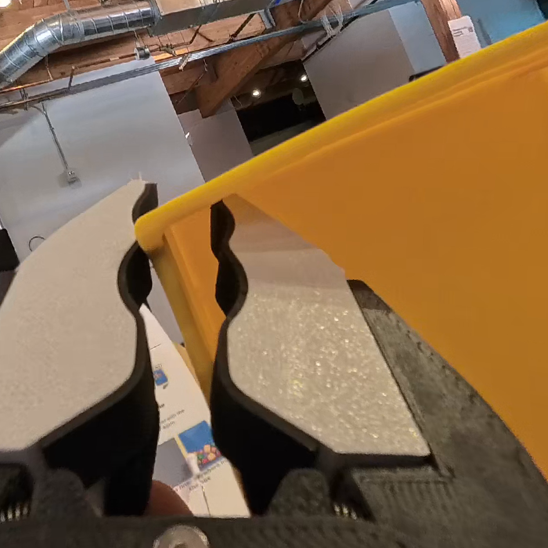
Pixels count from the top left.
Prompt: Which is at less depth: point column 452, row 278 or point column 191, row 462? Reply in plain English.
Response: Between point column 452, row 278 and point column 191, row 462, the one more in the foreground is point column 452, row 278.

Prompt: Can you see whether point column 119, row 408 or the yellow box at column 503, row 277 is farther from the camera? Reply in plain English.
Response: From the camera's viewpoint, the farther of point column 119, row 408 and the yellow box at column 503, row 277 is the yellow box at column 503, row 277.

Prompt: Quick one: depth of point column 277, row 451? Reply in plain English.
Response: In this image, the depth of point column 277, row 451 is roughly 7.1 cm.

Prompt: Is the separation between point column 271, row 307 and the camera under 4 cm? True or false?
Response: false

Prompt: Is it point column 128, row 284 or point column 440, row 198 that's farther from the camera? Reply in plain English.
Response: In this photo, of point column 128, row 284 and point column 440, row 198, the more distant one is point column 440, row 198.

